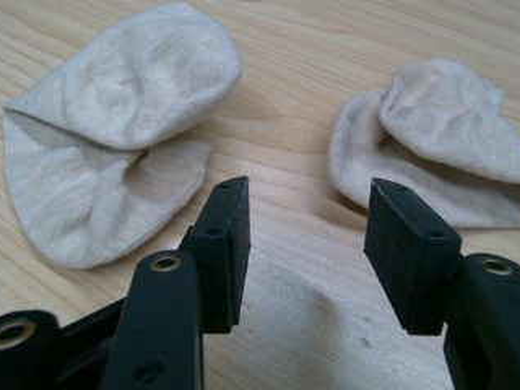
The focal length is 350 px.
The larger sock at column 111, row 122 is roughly 4 inches across.
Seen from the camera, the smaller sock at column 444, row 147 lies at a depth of 6 inches.
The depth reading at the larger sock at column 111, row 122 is 5 inches.
